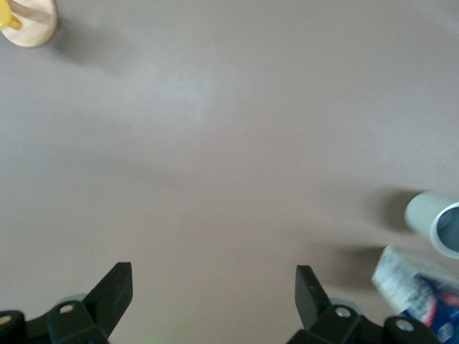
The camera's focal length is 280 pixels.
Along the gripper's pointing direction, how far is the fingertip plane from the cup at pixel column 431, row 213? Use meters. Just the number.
0.257
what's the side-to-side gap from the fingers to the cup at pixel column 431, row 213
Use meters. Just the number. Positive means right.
0.315
